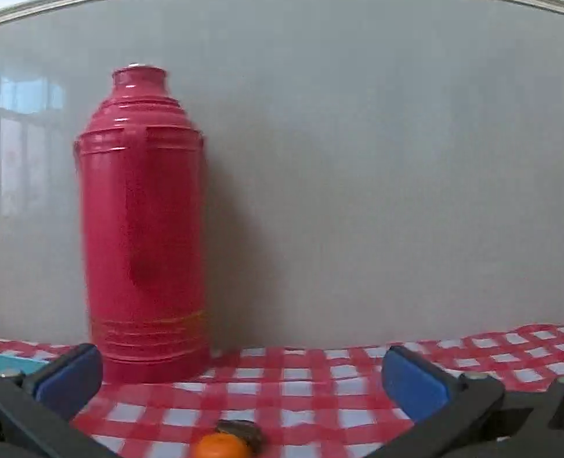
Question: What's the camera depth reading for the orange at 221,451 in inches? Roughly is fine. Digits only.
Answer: 11

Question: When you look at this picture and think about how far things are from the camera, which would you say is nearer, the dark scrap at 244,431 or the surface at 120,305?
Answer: dark scrap at 244,431

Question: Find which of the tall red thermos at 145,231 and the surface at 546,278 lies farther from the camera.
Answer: surface at 546,278

